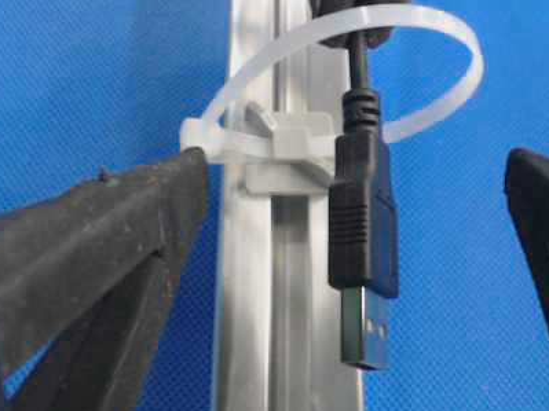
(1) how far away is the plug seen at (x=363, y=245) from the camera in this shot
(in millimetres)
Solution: around 146 millimetres
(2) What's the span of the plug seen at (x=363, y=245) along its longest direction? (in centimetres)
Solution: around 5.0 centimetres
